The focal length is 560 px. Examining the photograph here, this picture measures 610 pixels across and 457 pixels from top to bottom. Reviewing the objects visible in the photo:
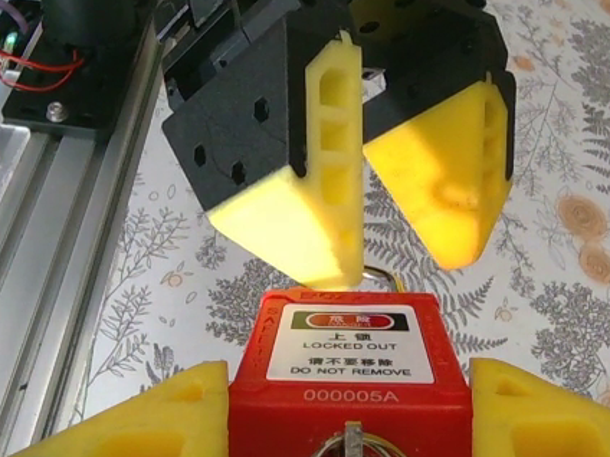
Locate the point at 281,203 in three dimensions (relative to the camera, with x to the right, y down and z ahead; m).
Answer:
(-0.005, -0.006, 0.131)

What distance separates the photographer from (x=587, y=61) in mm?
524

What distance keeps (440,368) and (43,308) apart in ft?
0.91

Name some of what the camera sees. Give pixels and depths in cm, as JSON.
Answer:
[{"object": "red padlock", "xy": [351, 358], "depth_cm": 9.6}]

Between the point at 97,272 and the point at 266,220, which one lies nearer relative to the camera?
the point at 266,220

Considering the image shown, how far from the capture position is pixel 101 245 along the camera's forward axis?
1.119 ft

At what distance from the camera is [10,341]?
302 mm

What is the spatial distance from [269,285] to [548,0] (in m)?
0.47

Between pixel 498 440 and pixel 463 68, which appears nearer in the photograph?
pixel 498 440

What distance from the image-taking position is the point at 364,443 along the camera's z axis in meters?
0.08

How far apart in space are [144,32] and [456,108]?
0.33 meters

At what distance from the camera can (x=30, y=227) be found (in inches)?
13.38

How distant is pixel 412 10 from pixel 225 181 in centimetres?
8.0

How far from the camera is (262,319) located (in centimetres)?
11.2

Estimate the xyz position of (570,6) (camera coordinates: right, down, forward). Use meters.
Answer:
(0.291, -0.243, 0.579)

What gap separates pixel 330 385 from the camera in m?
0.09

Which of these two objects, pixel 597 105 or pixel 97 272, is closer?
pixel 97 272

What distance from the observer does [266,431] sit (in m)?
0.07
